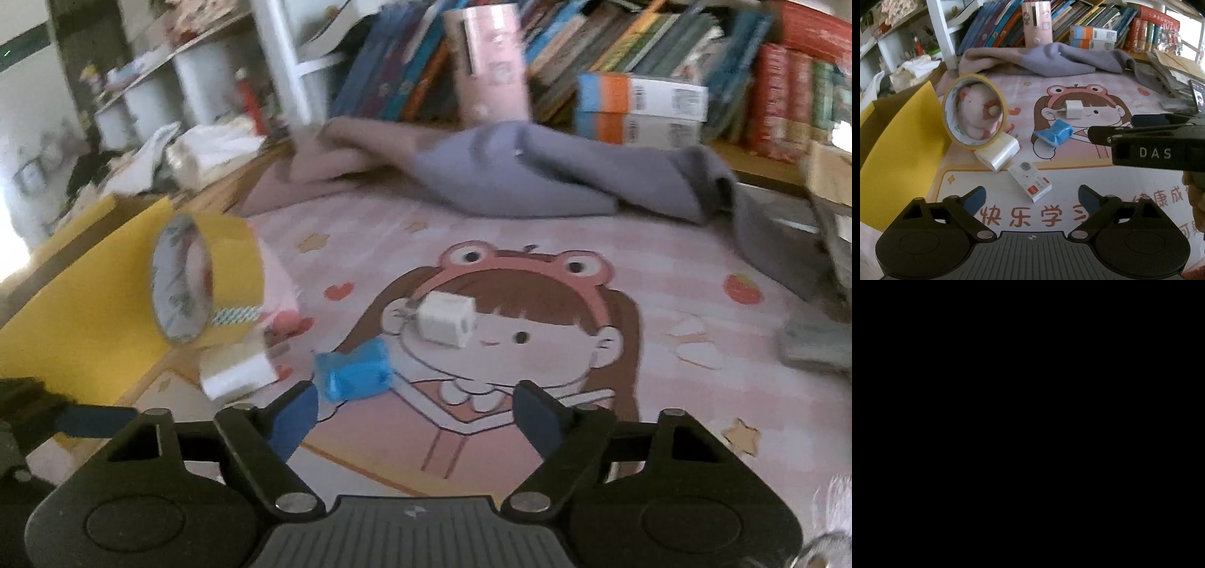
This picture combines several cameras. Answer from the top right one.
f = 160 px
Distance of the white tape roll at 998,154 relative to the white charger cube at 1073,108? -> Around 146 millimetres.
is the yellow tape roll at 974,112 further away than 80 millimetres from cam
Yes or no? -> Yes.
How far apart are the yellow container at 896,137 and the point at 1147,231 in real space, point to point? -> Approximately 244 millimetres.
